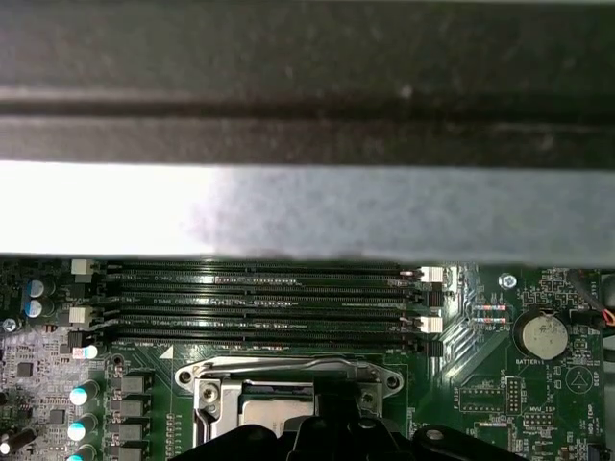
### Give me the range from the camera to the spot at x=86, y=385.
0.168 metres

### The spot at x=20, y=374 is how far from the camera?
0.173 metres

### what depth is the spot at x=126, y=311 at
0.173 metres

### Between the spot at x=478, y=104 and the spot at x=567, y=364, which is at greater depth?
the spot at x=567, y=364

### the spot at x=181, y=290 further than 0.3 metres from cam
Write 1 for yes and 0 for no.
0

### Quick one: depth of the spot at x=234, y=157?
0.027 metres

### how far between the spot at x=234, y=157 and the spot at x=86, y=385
0.184 metres

